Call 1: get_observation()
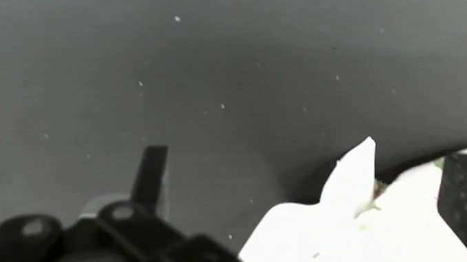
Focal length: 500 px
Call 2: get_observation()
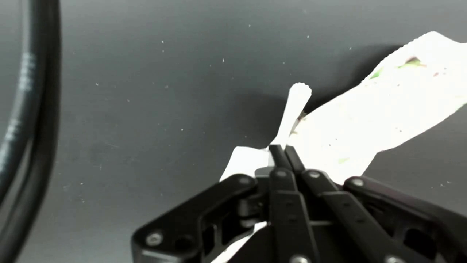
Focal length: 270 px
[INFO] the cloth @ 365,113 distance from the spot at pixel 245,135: 4.0 inches
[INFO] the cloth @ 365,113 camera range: 8.2 inches
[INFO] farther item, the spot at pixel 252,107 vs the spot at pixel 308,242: The spot at pixel 252,107
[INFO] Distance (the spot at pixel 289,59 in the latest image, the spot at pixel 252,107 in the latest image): 2.0 inches
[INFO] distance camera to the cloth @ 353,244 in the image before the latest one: 12.8 inches
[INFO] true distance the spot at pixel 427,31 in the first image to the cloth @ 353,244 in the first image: 5.4 inches
